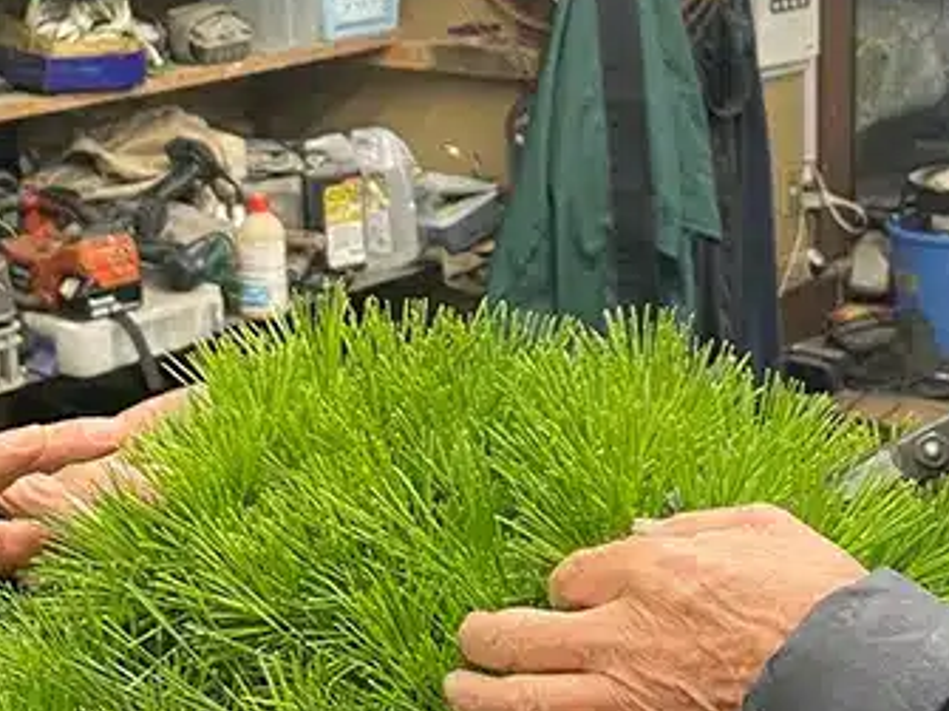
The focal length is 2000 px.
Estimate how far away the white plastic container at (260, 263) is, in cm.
364.1
